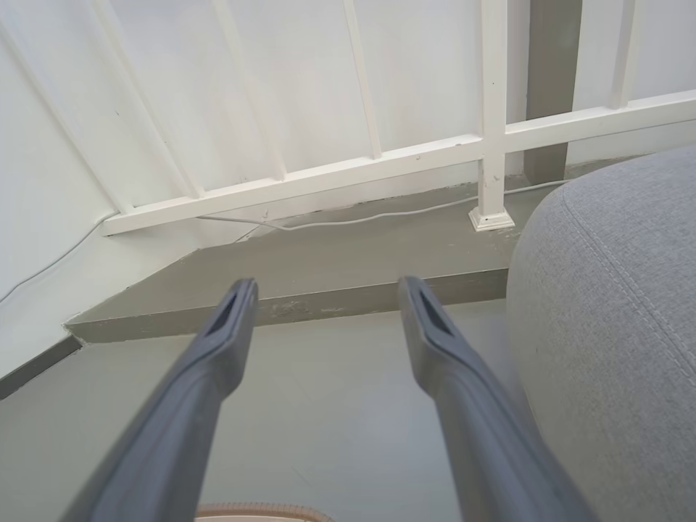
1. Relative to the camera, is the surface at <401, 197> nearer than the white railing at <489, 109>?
No.
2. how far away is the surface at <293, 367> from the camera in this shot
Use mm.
645
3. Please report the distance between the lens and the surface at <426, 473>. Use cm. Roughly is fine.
46
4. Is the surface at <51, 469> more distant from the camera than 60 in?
No.
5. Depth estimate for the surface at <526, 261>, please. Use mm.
376
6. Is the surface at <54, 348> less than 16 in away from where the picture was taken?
No.
